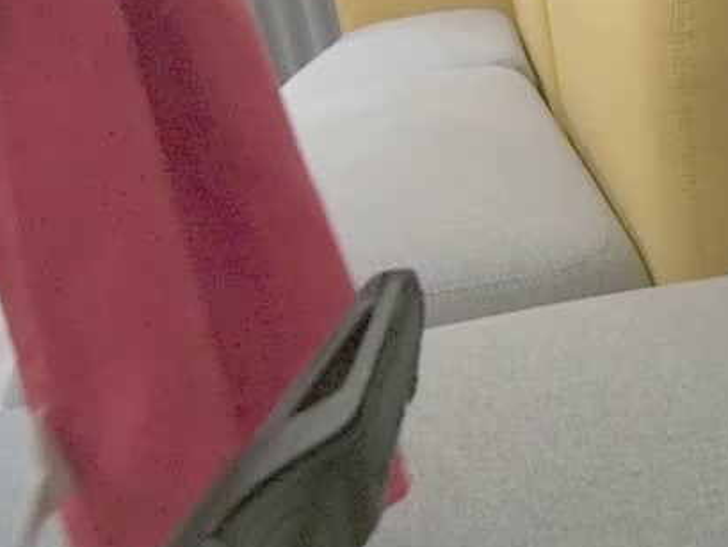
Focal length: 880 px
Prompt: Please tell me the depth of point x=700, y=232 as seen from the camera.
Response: 0.674 meters.

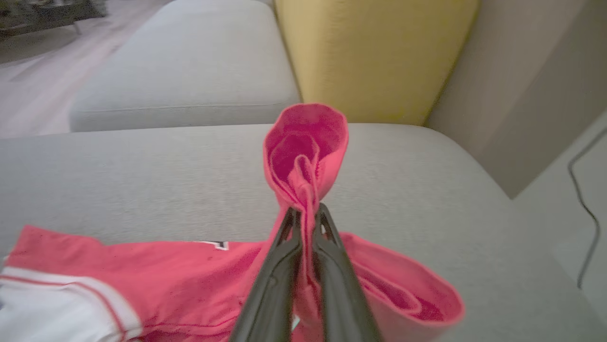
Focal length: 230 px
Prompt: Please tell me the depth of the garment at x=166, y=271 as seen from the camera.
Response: 0.214 meters.

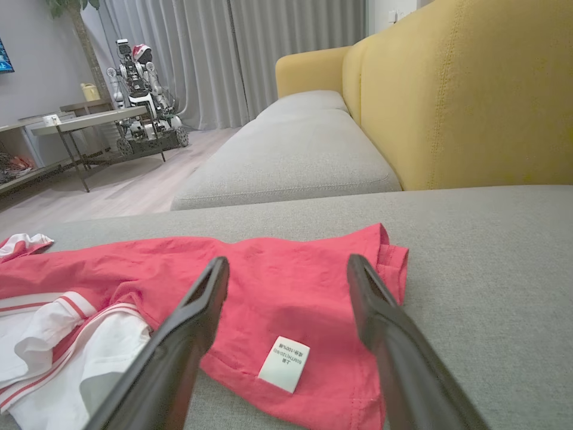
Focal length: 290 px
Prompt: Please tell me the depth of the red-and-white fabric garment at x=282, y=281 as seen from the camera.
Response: 0.243 meters.

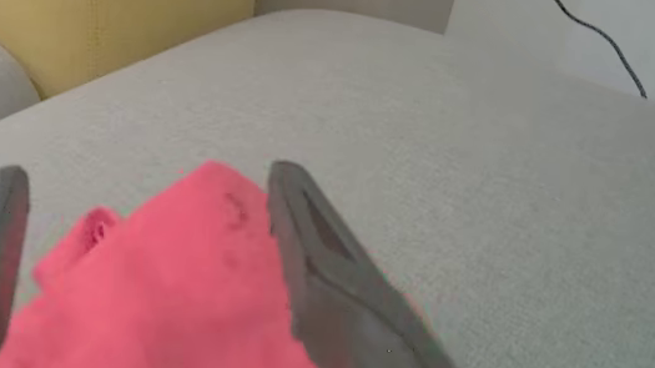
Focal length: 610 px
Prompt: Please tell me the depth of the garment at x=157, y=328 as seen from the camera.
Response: 0.151 meters.

